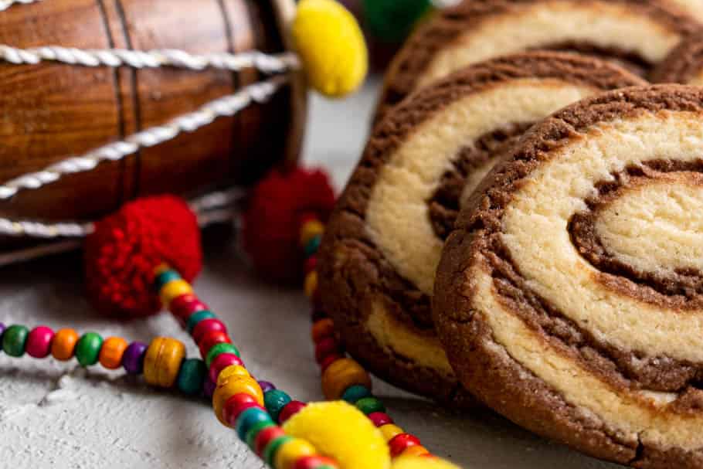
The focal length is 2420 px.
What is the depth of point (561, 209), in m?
0.354
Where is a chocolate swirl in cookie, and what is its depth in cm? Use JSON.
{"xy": [678, 287], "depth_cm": 35.0}
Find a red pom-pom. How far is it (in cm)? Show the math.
Pixel: (139, 253)
Opposite edges: (90, 300), (188, 208)
Size in pixels = √((188 − 90)² + (300 − 208)²) = 134 px
True size ≈ 2.1 cm
Distance = focal length × true size / size in pixels = 2420 × 2.1 / 134 = 37.9 cm
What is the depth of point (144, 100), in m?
0.386
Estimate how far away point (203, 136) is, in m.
0.395
